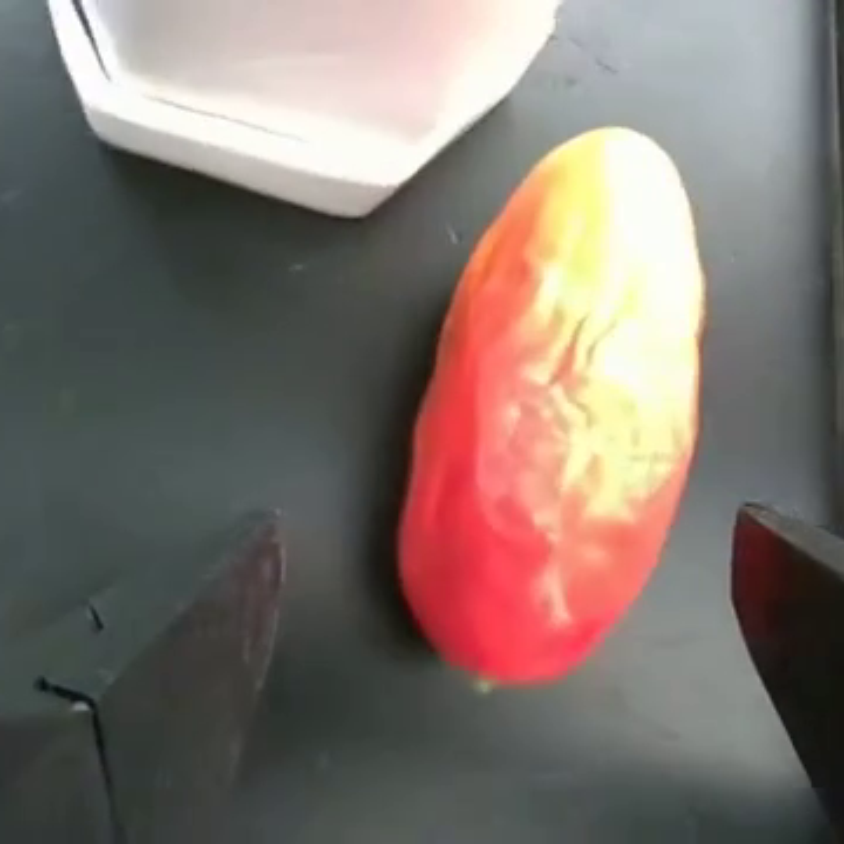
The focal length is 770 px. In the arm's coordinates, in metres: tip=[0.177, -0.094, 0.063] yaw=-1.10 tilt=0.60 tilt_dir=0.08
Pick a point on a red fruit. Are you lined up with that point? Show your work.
Red fruit: at (556, 413)
Going straight down, the gripper lands at: (461, 549)
Offset right in the picture: about 0.015 m
Offset up in the picture: about 0.025 m
Picture right, in the arm's axes = (cos(yaw), sin(yaw)) = (cos(-1.10), sin(-1.10)) = (0.454, -0.891)
Picture up, in the arm's axes = (-sin(yaw), cos(yaw)) = (0.891, 0.454)
Move = offset right * picture right + offset up * picture up = 0.015 * (0.454, -0.891) + 0.025 * (0.891, 0.454) = (0.029, -0.002) m
Target = tip + move = (0.177, -0.094) + (0.029, -0.002) = (0.206, -0.096) m
Distance to move = sqrt(0.029^2 + (-0.002)^2) = 0.029 m
Lined up (within 0.02 m)? 0.029 >= 0.02, so no
